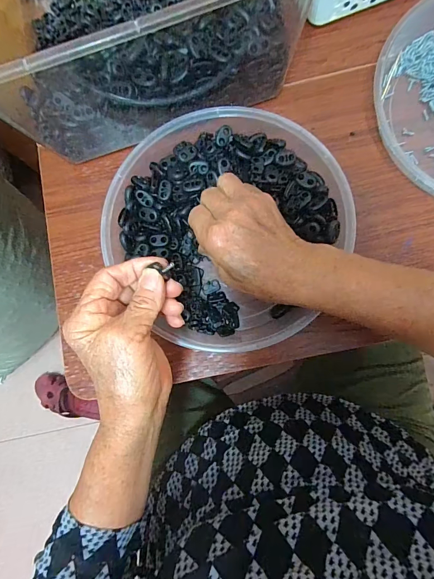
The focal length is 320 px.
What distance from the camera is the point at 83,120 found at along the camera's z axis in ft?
0.971

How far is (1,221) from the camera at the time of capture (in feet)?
1.745

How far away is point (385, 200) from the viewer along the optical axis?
12.94 inches

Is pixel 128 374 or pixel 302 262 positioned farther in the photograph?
pixel 302 262

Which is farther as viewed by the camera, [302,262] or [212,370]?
[212,370]

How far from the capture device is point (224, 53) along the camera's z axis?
278mm

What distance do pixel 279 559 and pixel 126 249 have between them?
274mm

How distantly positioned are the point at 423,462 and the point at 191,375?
25.7cm

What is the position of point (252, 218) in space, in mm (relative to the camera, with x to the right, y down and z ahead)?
(27, -54, 245)

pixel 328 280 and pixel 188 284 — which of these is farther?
pixel 188 284

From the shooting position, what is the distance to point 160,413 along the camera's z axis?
23.7 centimetres

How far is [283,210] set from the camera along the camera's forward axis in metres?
0.303

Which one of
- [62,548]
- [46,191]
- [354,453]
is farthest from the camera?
[46,191]

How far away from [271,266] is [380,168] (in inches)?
7.61

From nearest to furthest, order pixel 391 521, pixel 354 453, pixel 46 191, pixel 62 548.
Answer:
1. pixel 391 521
2. pixel 62 548
3. pixel 354 453
4. pixel 46 191

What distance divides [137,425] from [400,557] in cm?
17.5

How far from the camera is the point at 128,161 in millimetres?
313

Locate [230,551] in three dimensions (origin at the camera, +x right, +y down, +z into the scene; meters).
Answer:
(0.009, 0.178, 0.219)

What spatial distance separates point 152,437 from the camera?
24.1 cm

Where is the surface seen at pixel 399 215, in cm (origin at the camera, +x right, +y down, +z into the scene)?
(18.6, -7.5, 32.8)

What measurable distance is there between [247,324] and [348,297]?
0.385 feet

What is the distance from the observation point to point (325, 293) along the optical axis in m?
0.232

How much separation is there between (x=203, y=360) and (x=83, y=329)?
13.9cm
